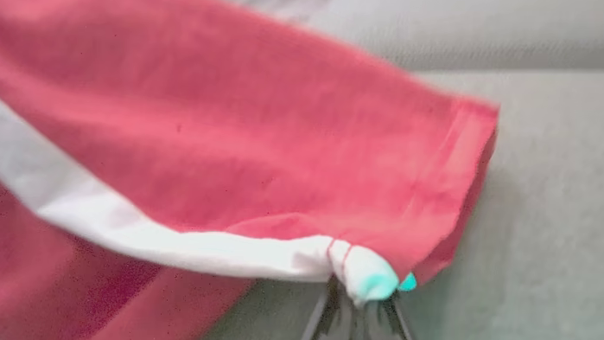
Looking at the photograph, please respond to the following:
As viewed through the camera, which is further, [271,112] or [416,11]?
[416,11]

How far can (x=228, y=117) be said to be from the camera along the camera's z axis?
158mm

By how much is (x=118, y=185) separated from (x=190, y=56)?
0.177 feet

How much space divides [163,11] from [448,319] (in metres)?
0.143

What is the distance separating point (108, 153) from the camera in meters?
0.134

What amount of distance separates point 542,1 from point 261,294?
21.41 inches

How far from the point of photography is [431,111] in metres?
0.171

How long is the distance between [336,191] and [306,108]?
36mm

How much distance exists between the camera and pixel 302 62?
16.9cm

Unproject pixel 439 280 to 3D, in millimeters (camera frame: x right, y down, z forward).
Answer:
(51, 40, 150)

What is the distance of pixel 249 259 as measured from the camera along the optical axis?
113mm

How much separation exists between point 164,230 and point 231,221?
0.065 ft

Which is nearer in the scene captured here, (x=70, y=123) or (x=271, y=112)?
(x=70, y=123)

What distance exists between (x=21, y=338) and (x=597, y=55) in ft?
1.838

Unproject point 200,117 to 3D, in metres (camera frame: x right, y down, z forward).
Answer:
(-0.034, -0.017, 0.156)

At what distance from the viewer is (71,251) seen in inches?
5.29

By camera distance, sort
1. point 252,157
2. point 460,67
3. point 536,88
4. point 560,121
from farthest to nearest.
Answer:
point 460,67
point 536,88
point 560,121
point 252,157

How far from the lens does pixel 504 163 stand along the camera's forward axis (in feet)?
0.670

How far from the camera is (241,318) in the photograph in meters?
0.153

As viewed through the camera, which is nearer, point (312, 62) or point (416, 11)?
point (312, 62)

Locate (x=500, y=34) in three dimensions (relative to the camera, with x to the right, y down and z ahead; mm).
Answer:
(231, -157, 503)

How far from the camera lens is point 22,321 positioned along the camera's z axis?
126 mm

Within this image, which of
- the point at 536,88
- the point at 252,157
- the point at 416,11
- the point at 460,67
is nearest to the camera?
the point at 252,157
